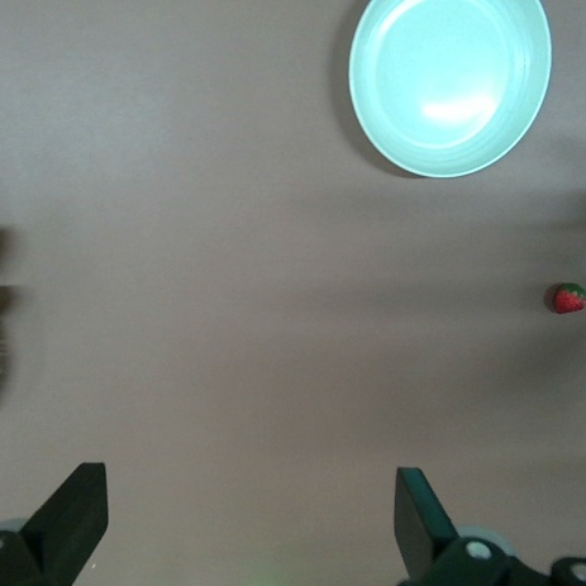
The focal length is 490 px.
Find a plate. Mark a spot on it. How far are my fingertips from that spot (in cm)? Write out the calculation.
Where the fingertips would meet: at (251, 494), depth ~ 16.4 cm
Plate: at (448, 75), depth ~ 48.5 cm
Forward = object depth - fingertip depth = 48.5 - 16.4 = 32.1 cm
Right of the fingertips ~ 17.6 cm
Down from the fingertips ~ -29.5 cm
Straight-line distance = sqrt(forward**2 + right**2 + down**2) = sqrt(32.1**2 + 17.6**2 + (-29.5)**2) = 47.0 cm
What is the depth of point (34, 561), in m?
0.112
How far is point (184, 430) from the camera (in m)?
0.575
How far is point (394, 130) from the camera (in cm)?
49.3
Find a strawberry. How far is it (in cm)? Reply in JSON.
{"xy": [570, 296], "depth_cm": 55.3}
